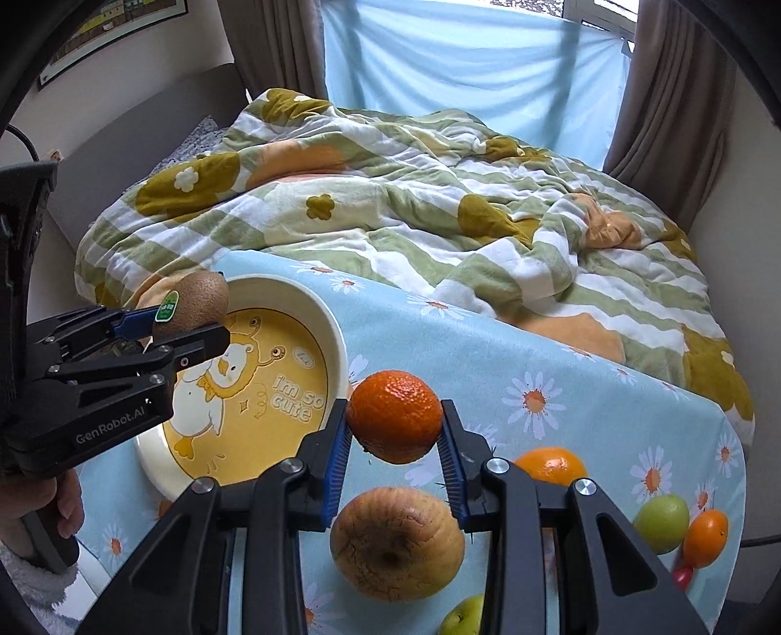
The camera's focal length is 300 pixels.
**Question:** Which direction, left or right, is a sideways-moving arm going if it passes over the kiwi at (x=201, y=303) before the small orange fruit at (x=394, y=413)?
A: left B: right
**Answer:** B

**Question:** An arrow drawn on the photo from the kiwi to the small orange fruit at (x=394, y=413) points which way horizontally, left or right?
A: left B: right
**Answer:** B

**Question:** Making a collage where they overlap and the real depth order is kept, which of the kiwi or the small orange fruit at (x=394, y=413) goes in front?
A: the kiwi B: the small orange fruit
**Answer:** B

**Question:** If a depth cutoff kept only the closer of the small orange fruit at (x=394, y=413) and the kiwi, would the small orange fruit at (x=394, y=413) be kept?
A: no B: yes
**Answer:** B

